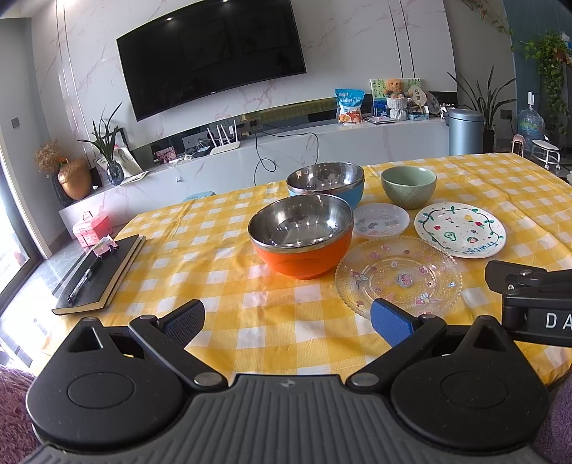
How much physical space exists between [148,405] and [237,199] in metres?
0.57

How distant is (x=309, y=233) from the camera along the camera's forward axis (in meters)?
0.34

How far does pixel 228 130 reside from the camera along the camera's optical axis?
167.6 cm

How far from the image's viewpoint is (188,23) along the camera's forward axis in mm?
1214

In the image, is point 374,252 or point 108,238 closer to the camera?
point 374,252

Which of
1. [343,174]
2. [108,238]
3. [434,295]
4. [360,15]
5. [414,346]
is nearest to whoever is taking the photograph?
[414,346]

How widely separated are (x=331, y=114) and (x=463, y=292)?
1.72 m

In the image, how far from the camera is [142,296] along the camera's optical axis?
35.7cm

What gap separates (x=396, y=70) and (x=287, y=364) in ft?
6.42

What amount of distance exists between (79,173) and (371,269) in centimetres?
229.0

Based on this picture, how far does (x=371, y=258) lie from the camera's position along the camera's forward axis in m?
0.33

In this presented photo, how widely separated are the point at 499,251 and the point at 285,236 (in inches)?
11.82

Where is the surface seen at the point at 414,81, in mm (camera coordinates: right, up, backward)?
(908, 1118, -1503)

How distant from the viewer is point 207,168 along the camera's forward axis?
5.276 feet

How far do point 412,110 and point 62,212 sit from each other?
289.9cm

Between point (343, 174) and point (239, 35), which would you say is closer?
point (343, 174)

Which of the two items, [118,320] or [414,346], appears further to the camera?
[118,320]

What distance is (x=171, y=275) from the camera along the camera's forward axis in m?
0.39

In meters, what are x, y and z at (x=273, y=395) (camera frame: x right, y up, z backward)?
(-0.003, -0.037, -0.055)

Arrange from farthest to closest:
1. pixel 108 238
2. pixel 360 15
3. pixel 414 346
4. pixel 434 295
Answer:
pixel 360 15 → pixel 108 238 → pixel 434 295 → pixel 414 346

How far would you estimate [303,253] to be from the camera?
0.27 m

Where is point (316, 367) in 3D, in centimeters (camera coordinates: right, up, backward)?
(2.7, -11.8, -22.3)

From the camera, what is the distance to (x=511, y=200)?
37.0 cm
